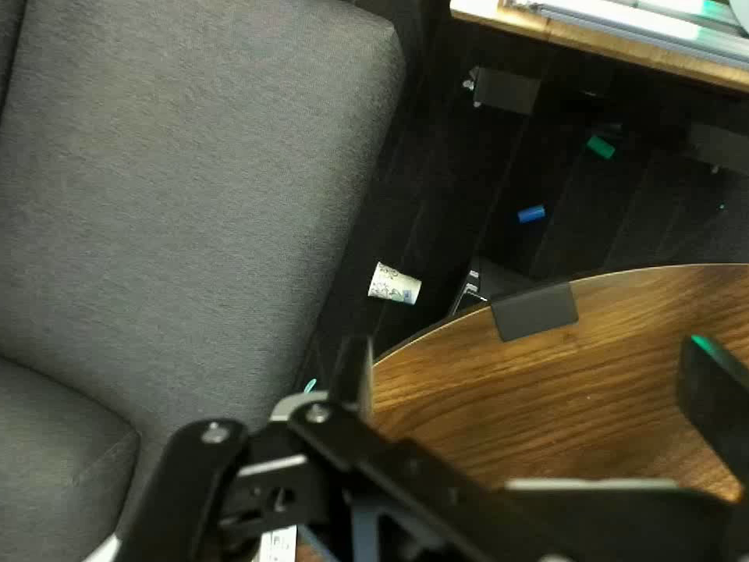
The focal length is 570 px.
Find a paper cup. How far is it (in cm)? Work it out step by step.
Location: (394, 286)
Edges: (372, 278), (417, 293)
Size in pixels = sqrt((417 - 372)**2 + (293 - 278)**2) = 47 px
Actual size ~ 9.8 cm
Distance = focal length * actual size / size in pixels = 570 * 9.8 / 47 = 118.9 cm
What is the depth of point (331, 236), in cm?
77.4
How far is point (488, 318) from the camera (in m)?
0.365
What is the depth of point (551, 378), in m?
0.370
